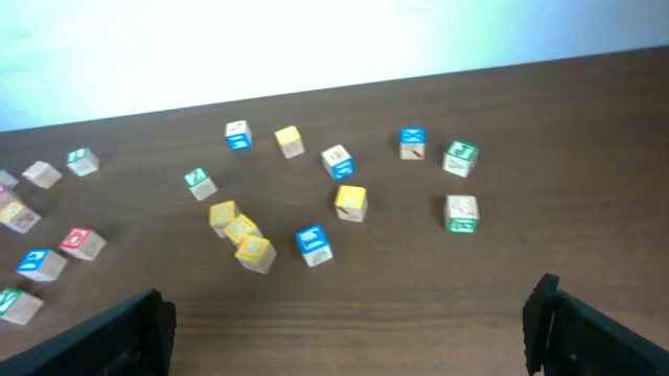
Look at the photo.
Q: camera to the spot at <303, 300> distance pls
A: 0.370 m
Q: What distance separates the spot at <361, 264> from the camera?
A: 0.386 m
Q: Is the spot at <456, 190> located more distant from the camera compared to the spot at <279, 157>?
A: no
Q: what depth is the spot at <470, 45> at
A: 0.552 m
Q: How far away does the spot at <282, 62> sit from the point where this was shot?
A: 0.573 m
